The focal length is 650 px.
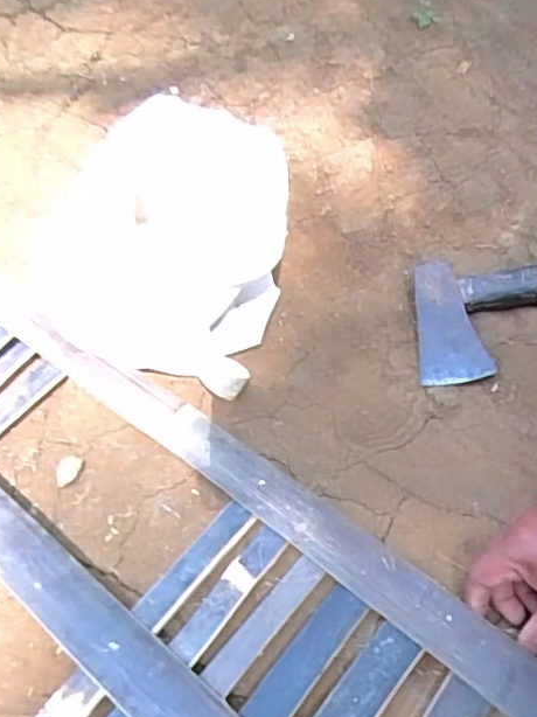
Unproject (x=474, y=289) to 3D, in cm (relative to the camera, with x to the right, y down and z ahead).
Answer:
(19.4, -6.5, 60.7)

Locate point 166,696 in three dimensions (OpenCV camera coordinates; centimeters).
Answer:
(-6.7, 22.4, 42.5)

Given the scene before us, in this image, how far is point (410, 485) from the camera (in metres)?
0.526

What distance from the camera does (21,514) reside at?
1.720ft

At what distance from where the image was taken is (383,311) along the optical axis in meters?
0.637

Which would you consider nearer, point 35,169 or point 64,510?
point 64,510

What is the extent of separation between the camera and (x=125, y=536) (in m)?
0.530

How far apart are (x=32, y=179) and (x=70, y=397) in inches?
13.03

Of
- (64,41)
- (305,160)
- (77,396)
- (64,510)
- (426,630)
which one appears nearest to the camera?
(426,630)

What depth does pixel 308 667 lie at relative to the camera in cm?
43.8

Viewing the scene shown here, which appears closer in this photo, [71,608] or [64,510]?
[71,608]

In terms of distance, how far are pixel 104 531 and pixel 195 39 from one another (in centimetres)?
70.7

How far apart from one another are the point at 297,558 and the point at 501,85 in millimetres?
627

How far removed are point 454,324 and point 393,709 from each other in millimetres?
328

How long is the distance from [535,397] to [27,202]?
59.8 cm

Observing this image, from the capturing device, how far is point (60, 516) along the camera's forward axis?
54.9cm

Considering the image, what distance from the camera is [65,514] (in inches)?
21.63

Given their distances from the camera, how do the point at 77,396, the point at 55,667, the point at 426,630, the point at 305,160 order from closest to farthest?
1. the point at 426,630
2. the point at 55,667
3. the point at 77,396
4. the point at 305,160

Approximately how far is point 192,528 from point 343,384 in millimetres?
185

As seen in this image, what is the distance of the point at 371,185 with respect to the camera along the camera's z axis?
0.740m

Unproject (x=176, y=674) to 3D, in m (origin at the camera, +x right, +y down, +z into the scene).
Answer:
(-0.062, 0.215, 0.437)

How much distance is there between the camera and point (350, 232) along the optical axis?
0.708m
